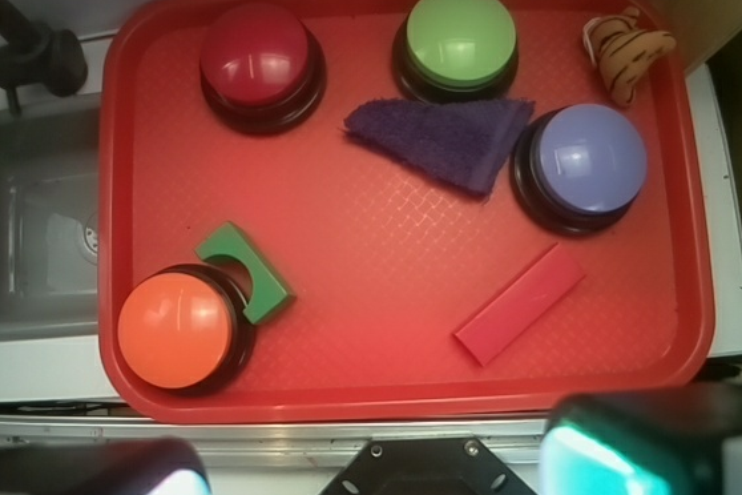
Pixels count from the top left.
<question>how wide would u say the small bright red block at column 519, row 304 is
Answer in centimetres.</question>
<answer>3.0 centimetres</answer>
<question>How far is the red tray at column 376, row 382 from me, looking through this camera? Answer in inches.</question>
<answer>11.7 inches</answer>
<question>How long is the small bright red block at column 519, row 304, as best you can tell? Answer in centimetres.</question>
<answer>9.4 centimetres</answer>
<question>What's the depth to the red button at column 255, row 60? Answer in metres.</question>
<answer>0.277 metres</answer>
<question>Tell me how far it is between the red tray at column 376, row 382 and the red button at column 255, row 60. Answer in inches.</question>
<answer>8.9 inches</answer>
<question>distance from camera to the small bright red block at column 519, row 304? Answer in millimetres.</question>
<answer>294 millimetres</answer>
